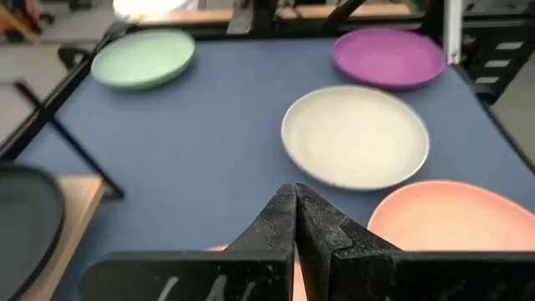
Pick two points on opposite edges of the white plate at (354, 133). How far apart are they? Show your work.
Real size ≈ 19.3 cm
Edges: (282, 137), (428, 137)
Size in pixels = 428 - 282 = 146 px
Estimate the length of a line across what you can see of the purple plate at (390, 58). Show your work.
Real size ≈ 19.4 cm
Edges: (333, 52), (445, 65)
Size in pixels = sqrt((445 - 333)^2 + (65 - 52)^2) = 113 px
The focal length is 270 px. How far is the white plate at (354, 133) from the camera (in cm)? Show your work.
Depth = focal length * real size / size in pixels = 270 * 19.3 / 146 = 35.7 cm
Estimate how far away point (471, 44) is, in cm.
60.1
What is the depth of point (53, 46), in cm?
259.0
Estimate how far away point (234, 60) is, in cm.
55.5
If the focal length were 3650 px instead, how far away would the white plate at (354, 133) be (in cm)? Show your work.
Depth = focal length * real size / size in pixels = 3650 * 19.3 / 146 = 482.5 cm
